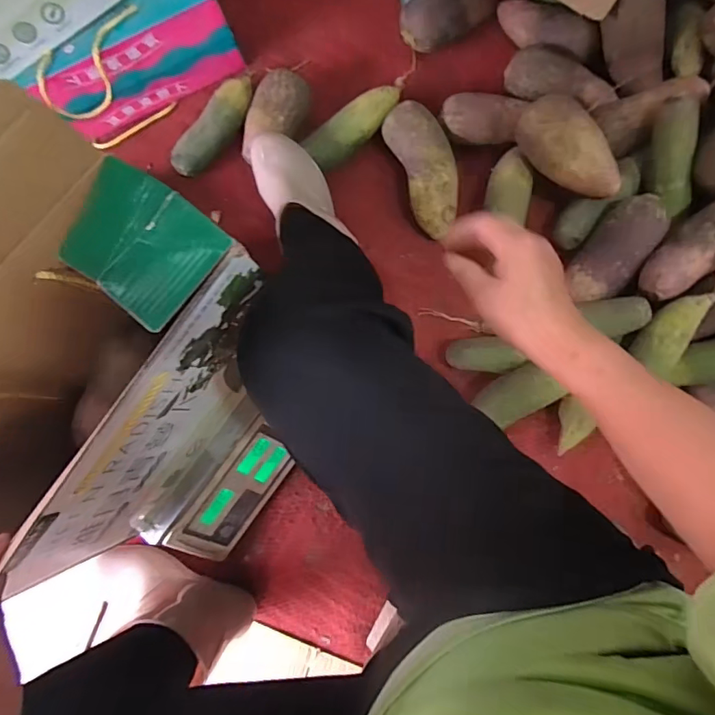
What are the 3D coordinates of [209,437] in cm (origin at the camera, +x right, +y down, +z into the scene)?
(-18.2, 9.9, 60.6)

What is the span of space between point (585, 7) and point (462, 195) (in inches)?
10.72

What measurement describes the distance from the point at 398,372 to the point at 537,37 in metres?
0.640

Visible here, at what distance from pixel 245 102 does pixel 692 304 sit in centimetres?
68.1

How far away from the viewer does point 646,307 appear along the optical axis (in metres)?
0.596

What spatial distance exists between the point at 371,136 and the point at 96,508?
23.50 inches

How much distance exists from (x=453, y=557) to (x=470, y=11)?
0.757m

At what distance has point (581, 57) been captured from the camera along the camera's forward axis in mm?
688

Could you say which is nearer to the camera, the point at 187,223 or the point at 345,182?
the point at 187,223

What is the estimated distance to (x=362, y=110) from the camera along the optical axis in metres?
0.712

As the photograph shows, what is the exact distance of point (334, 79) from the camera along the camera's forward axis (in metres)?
0.756

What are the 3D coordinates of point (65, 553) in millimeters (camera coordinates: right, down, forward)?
(-268, 180, 454)

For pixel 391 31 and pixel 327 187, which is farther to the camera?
pixel 391 31

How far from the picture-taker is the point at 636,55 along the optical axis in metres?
0.649

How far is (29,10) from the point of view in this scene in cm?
61.1

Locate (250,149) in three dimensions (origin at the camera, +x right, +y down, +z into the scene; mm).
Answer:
(-153, -296, 698)

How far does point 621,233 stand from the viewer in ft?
2.033

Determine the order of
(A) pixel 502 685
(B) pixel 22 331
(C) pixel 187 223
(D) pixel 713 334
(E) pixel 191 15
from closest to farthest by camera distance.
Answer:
1. (A) pixel 502 685
2. (C) pixel 187 223
3. (B) pixel 22 331
4. (D) pixel 713 334
5. (E) pixel 191 15

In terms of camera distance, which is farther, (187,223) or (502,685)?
(187,223)

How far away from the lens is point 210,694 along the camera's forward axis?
43.5cm

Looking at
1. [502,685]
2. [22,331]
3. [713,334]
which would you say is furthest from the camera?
[713,334]

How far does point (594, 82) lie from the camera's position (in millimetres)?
675

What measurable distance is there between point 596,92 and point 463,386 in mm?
456
